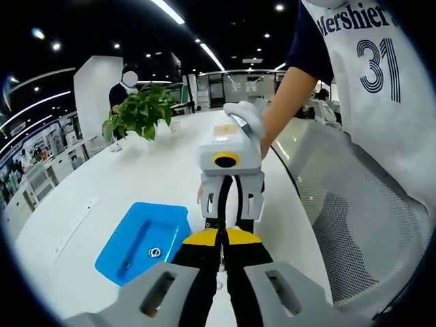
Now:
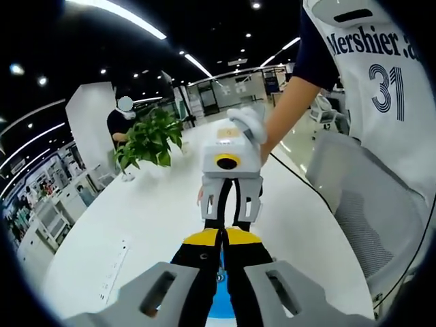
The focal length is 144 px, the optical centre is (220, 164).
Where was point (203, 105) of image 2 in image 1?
[210, 97]
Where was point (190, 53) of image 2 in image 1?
[206, 43]
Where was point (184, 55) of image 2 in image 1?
[200, 44]
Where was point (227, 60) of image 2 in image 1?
[242, 57]
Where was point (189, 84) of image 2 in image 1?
[200, 73]
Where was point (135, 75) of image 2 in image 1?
[148, 56]
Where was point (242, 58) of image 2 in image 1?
[258, 58]
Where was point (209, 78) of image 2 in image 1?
[221, 71]
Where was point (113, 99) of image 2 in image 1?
[120, 74]
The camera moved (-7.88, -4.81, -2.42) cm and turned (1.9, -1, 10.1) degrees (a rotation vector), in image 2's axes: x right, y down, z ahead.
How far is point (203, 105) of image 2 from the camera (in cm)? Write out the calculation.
Same point in image 1: (210, 97)
Lens distortion: too large to triangulate
Estimated depth ≈ 546.8 cm
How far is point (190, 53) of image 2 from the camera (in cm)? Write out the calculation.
Same point in image 1: (206, 43)
Lens distortion: too large to triangulate
Estimated depth ≈ 317.4 cm
